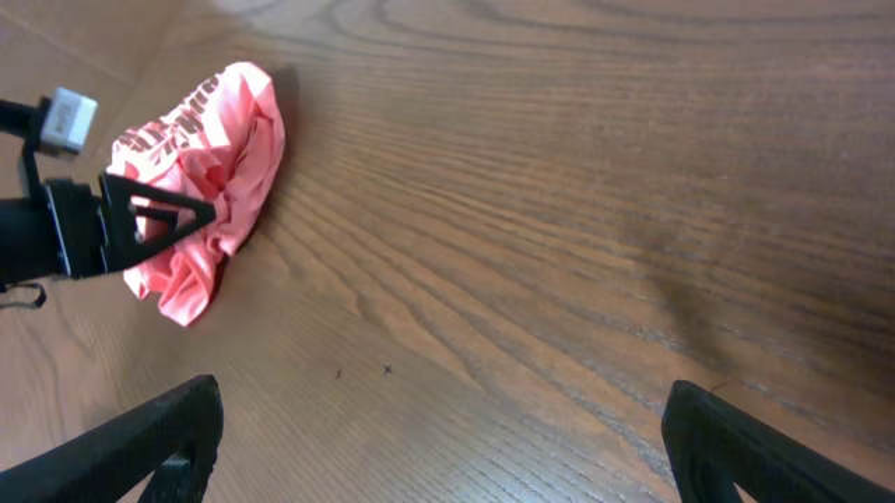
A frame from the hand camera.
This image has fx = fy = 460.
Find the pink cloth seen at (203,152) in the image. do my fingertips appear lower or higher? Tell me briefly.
In the image, the fingertips appear lower than the pink cloth seen at (203,152).

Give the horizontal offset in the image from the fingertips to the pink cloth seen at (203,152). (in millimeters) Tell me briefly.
Best guess: 216 millimetres left.

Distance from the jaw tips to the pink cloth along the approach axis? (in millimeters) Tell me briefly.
327 millimetres or so.

